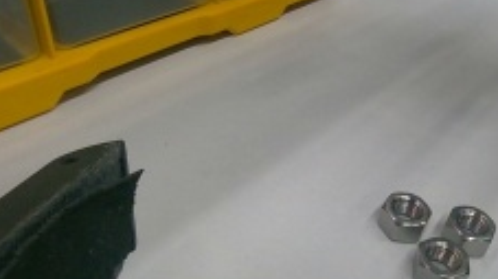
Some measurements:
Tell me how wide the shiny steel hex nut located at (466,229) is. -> Around 1.9 cm
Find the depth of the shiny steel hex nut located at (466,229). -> Around 21.4 cm
